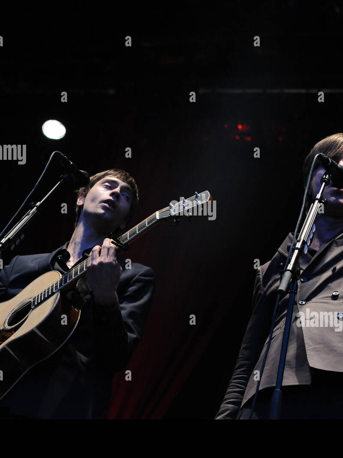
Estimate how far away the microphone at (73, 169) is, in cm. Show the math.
Edges: (53, 152), (87, 183)
Physical size across the view ≈ 25.0 cm
Size in the image = √((87 − 53)² + (183 − 152)²) = 46 px
Focal length ≈ 590 px
Distance = focal length × physical size ÷ size in the image = 590 × 25.0 ÷ 46 = 320.7 cm
